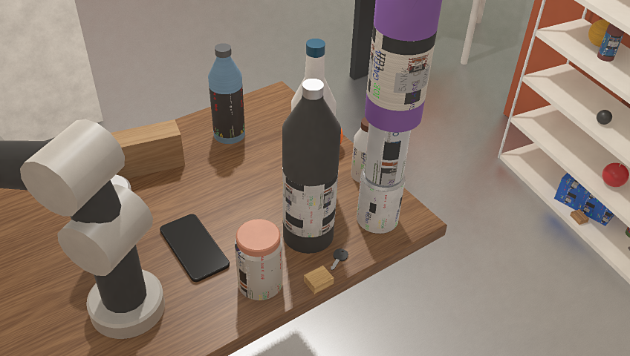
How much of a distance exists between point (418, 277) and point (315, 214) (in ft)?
3.096

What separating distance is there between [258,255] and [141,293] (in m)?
0.182

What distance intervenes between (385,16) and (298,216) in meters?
0.351

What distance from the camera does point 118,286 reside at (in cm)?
91.3

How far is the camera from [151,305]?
3.168ft

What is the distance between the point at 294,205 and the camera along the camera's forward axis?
40.48 inches

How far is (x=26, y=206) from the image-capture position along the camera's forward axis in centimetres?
115.8

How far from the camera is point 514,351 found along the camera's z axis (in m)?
1.720

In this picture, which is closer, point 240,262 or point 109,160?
point 109,160

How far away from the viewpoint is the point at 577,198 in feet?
6.792

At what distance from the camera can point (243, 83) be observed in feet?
8.549

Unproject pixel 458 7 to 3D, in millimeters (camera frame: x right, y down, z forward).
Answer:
(692, -820, 3131)

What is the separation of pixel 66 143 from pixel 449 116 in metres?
1.887

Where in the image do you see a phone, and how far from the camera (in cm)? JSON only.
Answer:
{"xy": [194, 248], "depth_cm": 108.6}

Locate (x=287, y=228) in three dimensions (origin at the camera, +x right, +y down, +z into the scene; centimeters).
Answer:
(-4.5, 8.4, 107.8)

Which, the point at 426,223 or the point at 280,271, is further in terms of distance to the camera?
the point at 426,223

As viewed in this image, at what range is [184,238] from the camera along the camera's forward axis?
3.613 ft

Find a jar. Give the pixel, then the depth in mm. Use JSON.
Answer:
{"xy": [258, 259], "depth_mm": 951}
